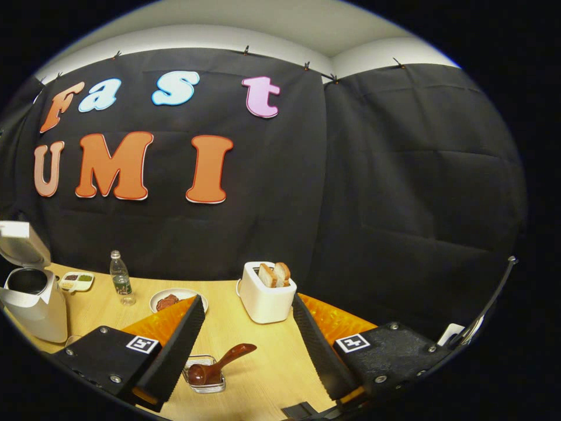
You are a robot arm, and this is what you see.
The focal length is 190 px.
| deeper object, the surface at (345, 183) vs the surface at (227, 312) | the surface at (345, 183) |
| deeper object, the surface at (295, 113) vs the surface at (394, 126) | the surface at (295, 113) |
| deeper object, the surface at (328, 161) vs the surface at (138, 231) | the surface at (328, 161) |
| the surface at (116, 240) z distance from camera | 532mm |
